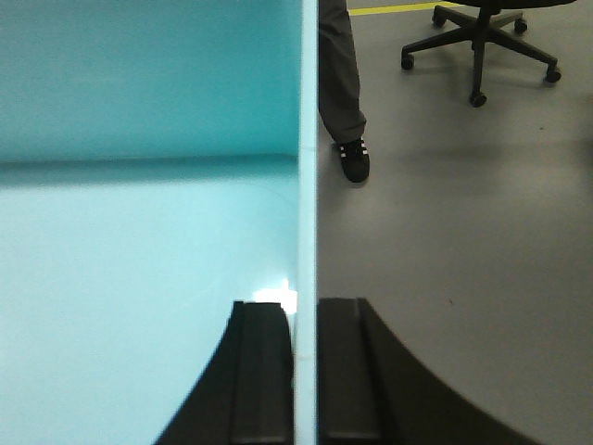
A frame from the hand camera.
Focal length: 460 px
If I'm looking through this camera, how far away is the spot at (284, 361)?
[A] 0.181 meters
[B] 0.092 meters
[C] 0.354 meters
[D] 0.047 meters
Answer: B
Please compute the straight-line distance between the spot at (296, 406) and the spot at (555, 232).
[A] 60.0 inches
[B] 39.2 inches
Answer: A
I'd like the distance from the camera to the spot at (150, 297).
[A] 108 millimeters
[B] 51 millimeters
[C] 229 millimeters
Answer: C
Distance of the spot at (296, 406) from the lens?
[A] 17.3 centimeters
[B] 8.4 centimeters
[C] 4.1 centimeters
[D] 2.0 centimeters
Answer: B
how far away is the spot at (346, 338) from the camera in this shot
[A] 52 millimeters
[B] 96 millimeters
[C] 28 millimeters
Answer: B
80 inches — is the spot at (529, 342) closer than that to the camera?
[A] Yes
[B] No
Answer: A
